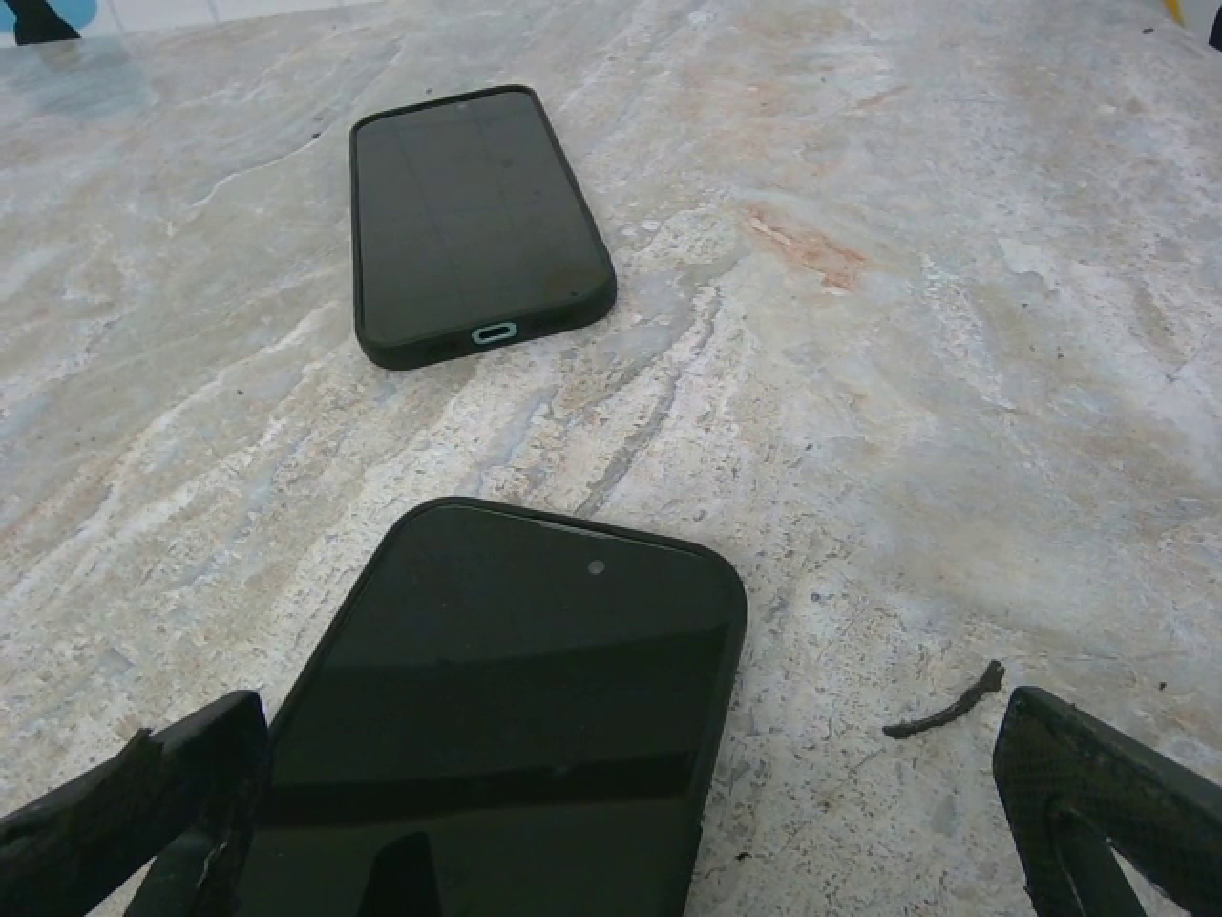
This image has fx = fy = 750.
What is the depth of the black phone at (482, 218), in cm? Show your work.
Actual size ≈ 7.3 cm
Edges: (353, 251), (581, 194)
Size in pixels = √((581 − 353)² + (251 − 194)²) = 235 px
Distance = focal length × actual size ÷ size in pixels = 750 × 7.3 ÷ 235 = 23.3 cm
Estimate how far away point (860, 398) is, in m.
0.181
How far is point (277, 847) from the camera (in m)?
0.115
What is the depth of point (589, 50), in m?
0.348
